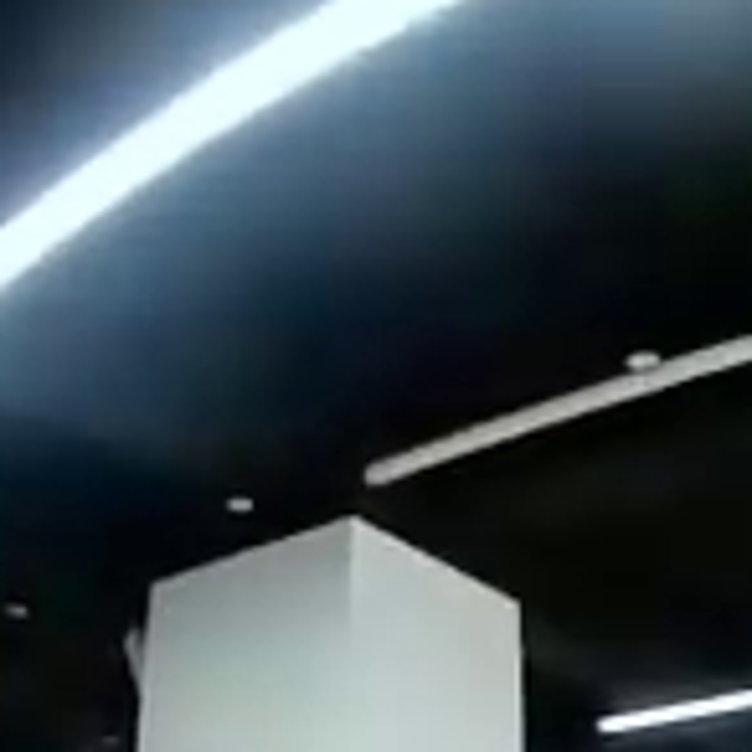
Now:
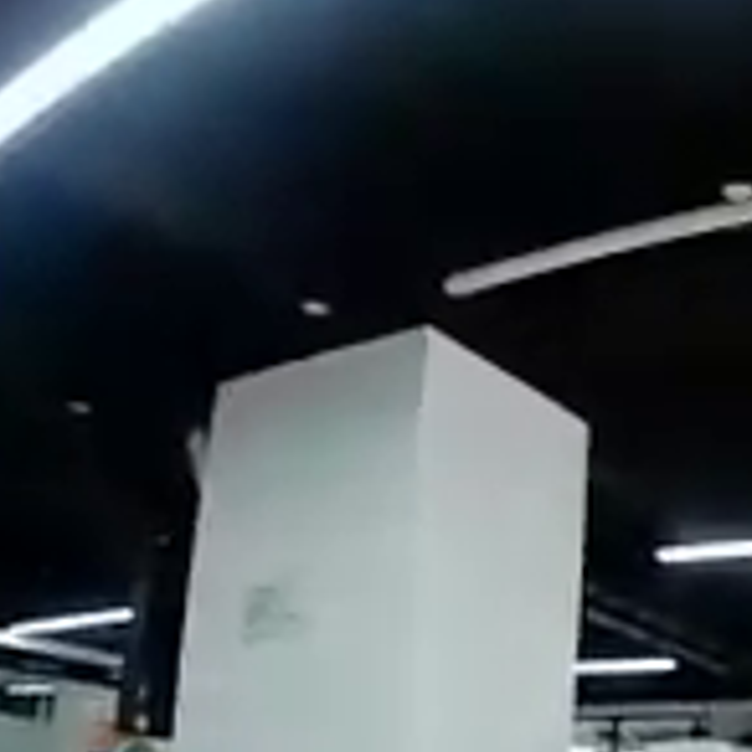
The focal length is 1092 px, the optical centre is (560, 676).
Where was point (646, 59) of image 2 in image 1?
[548, 235]
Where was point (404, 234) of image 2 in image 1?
[323, 426]
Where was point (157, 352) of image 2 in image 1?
[90, 556]
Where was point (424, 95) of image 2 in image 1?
[336, 285]
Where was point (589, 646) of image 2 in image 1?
out of view
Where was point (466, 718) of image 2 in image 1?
out of view
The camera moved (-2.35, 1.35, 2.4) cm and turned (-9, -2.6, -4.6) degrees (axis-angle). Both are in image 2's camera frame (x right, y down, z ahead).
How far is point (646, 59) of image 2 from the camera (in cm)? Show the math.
In image 1: (548, 235)
Lens distortion: too large to triangulate
Depth ~ 245.6 cm
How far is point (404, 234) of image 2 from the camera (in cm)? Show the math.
In image 1: (323, 426)
Lens distortion: too large to triangulate
Depth ~ 322.3 cm
